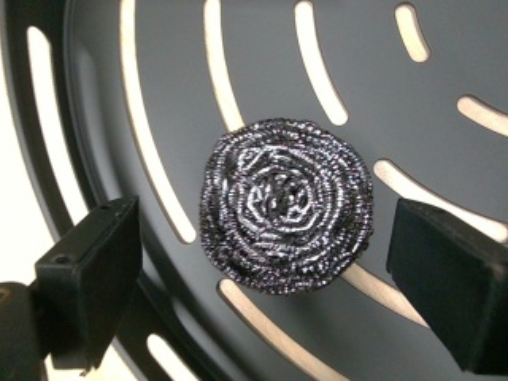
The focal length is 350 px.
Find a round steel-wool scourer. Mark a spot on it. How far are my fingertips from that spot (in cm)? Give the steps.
Where the fingertips would meet: pixel (258, 210), depth ~ 11.2 cm
Round steel-wool scourer: pixel (286, 210), depth ~ 10.8 cm
Ahead = object depth - fingertip depth = 10.8 - 11.2 = -0.4 cm
Right of the fingertips ~ 0.8 cm
Down from the fingertips ~ 0.0 cm
Straight-line distance = sqrt(ahead**2 + right**2 + down**2) = sqrt((-0.4)**2 + 0.8**2 + 0.0**2) = 0.9 cm
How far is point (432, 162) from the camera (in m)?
0.137
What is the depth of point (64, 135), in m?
0.158
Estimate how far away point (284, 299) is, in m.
0.143
